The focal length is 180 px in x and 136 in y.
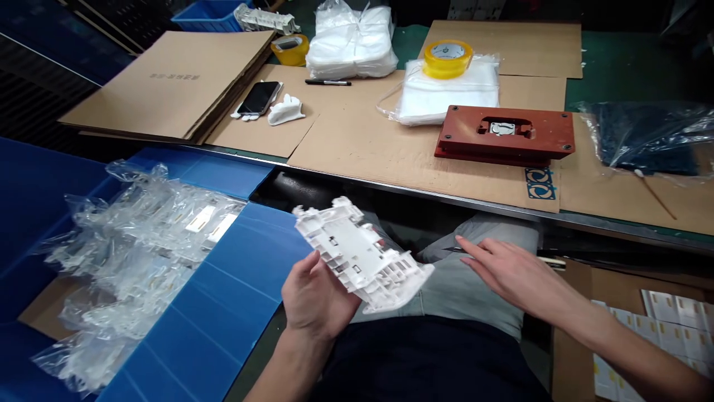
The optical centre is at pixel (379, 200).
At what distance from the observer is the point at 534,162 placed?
0.326 m

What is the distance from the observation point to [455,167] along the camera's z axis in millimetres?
361

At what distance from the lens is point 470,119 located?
1.072ft

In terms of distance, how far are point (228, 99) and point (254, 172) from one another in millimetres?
285

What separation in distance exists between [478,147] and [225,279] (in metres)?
0.579

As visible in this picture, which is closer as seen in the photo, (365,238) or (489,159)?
(365,238)

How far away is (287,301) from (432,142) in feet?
1.382

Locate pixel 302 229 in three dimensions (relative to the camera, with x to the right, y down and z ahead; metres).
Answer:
(-0.095, 0.048, 0.221)

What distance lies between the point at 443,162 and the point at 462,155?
3.7cm

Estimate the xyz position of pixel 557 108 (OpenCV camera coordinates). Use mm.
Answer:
(378, -258, 381)

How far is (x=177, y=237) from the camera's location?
44.2 cm

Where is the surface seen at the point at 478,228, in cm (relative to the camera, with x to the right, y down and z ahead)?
(25.0, 9.4, 45.5)

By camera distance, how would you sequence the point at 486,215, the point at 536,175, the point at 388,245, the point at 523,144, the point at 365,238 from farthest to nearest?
the point at 388,245 → the point at 486,215 → the point at 536,175 → the point at 523,144 → the point at 365,238

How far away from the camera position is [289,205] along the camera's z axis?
108.9cm

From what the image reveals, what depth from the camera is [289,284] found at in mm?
183

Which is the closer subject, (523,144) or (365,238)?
(365,238)

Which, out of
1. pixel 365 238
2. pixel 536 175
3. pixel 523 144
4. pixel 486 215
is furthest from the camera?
pixel 486 215

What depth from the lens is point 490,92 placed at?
0.411m

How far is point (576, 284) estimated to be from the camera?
0.521 m

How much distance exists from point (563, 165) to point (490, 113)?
191 millimetres

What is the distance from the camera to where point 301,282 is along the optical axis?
186mm

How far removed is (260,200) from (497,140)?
126.0 centimetres
